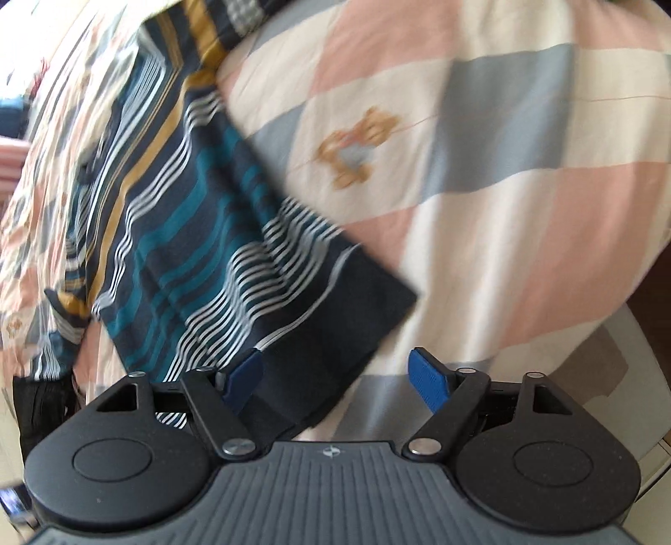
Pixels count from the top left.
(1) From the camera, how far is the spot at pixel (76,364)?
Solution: 19.5 inches.
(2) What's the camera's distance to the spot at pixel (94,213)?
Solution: 16.3 inches.
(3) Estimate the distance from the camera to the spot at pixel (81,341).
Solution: 18.9 inches.
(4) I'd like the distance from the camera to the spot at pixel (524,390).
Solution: 2.9 inches.
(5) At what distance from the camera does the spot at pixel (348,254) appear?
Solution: 9.4 inches.
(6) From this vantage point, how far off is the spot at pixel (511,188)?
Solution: 7.6 inches.
